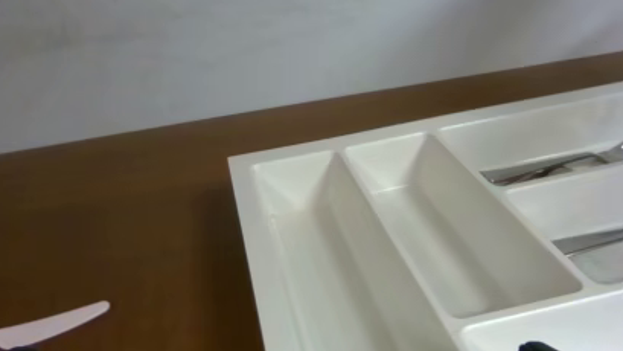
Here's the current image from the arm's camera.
Depth-wise, the spot at (479, 6) or the spot at (90, 223): which comes first?

spot at (90, 223)

Which is at less depth: the spot at (28, 180) or the spot at (354, 235)?

spot at (354, 235)

Estimate the extra distance from the camera to the spot at (380, 6) compared with the spot at (607, 286). In centimetres, please. Number only.

32.8

Distance, the spot at (28, 180) to the spot at (90, 223)? In centimetres, please. Number only.

14.0

